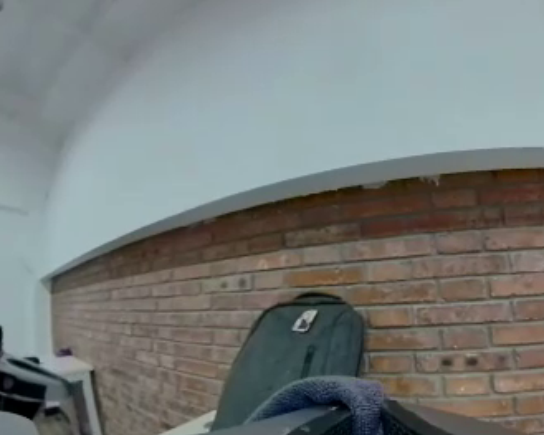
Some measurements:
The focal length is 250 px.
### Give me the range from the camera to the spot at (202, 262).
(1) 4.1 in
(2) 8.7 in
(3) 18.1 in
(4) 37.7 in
(4)

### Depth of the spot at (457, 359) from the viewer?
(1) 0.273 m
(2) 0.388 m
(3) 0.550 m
(2)

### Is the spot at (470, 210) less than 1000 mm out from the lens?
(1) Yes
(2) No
(1)

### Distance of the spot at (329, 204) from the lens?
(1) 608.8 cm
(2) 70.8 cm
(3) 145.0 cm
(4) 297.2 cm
(2)

